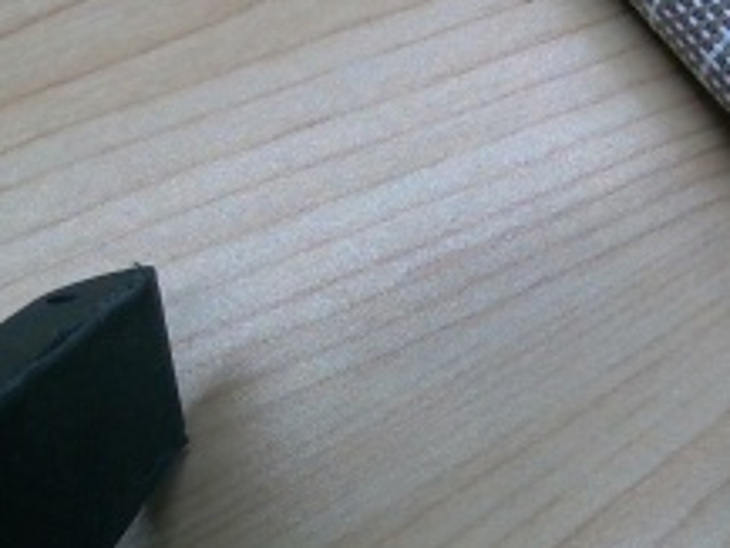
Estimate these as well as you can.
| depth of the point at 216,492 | 0.096m |
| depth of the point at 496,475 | 0.092m |
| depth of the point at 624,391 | 0.094m |
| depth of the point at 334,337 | 0.103m |
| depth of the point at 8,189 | 0.120m |
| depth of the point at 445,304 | 0.103m |
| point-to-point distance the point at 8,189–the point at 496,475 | 0.084m |
